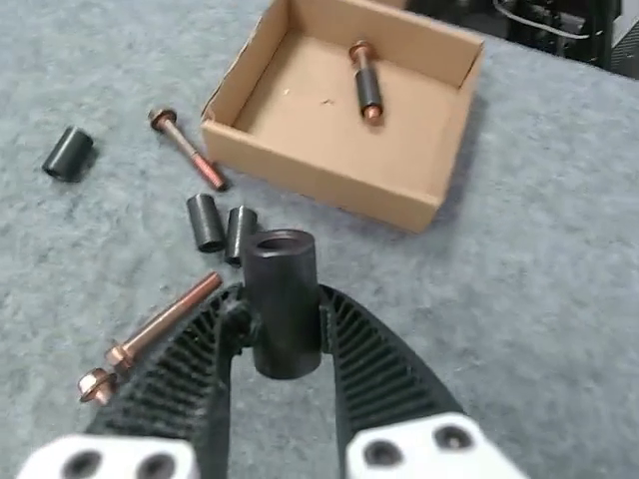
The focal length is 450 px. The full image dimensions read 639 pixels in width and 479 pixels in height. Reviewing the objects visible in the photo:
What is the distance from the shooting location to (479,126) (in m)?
0.33

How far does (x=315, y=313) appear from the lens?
4.74 inches

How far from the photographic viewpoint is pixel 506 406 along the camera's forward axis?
0.25 meters

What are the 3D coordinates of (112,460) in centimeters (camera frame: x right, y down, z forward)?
(-3.2, 3.5, 7.1)

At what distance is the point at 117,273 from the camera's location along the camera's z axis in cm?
26.4

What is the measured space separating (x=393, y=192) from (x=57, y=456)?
0.707ft

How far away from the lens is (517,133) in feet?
1.09

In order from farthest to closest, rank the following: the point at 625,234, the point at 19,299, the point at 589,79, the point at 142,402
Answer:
1. the point at 589,79
2. the point at 625,234
3. the point at 19,299
4. the point at 142,402

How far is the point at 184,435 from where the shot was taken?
79 millimetres

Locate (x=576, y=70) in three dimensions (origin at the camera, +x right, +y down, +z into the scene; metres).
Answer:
(0.211, -0.131, 0.365)

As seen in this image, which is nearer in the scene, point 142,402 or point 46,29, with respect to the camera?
point 142,402

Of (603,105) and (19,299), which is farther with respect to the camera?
(603,105)

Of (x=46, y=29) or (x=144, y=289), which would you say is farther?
(x=46, y=29)

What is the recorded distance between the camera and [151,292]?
0.26 meters

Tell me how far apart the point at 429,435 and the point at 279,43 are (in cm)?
33.1

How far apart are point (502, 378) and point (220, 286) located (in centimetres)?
17.0

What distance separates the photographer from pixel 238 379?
9.67 inches

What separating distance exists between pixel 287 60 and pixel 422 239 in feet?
0.57

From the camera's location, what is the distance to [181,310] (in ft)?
0.83

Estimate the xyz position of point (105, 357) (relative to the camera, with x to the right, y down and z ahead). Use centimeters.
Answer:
(-11.2, 6.7, 24.3)

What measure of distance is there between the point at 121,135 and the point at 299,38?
156 millimetres

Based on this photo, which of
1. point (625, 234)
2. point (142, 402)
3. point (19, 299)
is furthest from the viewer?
point (625, 234)
